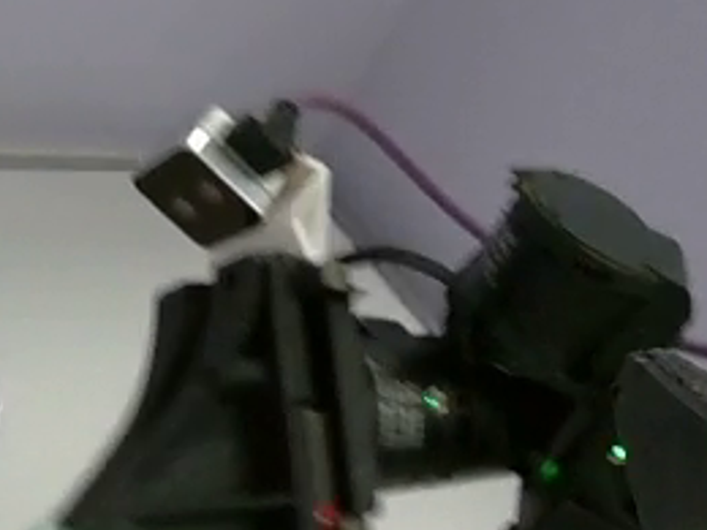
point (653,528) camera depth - 0.139 m
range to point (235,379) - 0.324 m
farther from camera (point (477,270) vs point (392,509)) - Point (392,509)
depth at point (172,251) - 0.869 m
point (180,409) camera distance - 0.328 m
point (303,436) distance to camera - 0.323 m
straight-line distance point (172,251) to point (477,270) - 0.533 m
